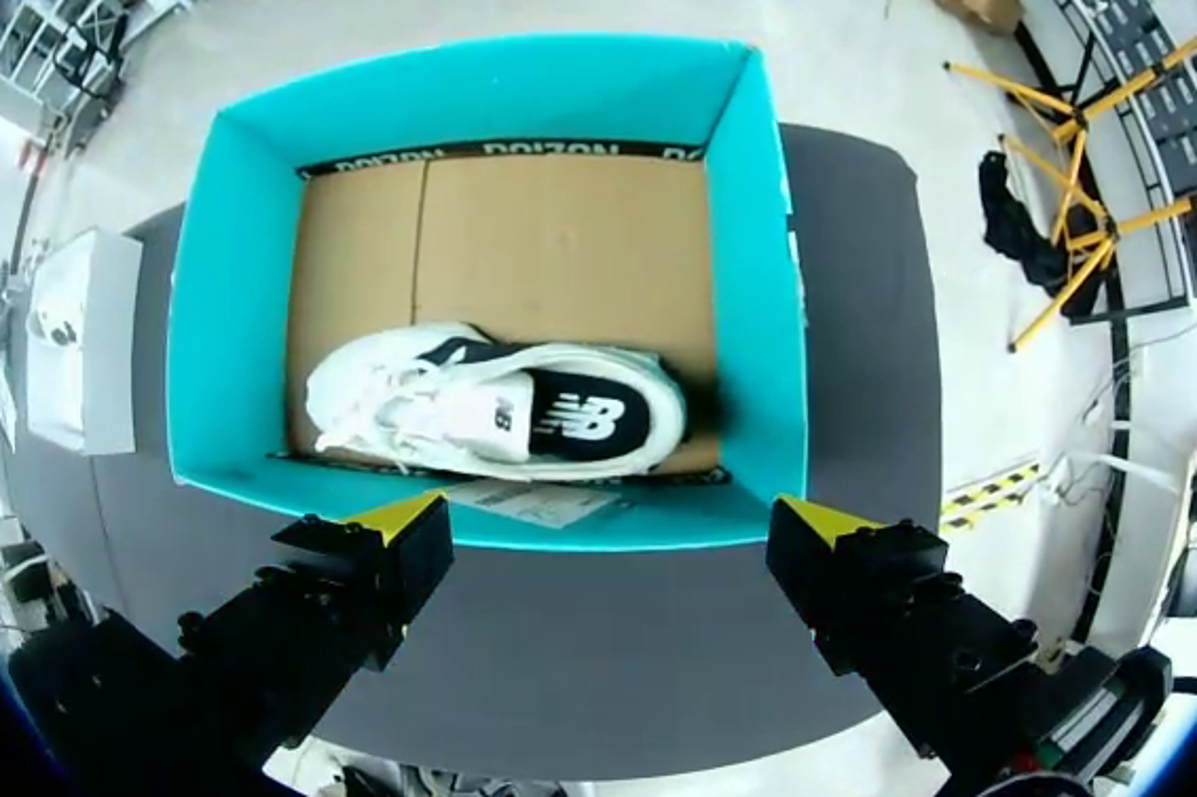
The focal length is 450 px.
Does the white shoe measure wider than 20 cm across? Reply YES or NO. NO
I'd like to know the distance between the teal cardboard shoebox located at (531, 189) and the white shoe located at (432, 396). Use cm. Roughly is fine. 20 cm
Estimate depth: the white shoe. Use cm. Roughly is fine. 27 cm
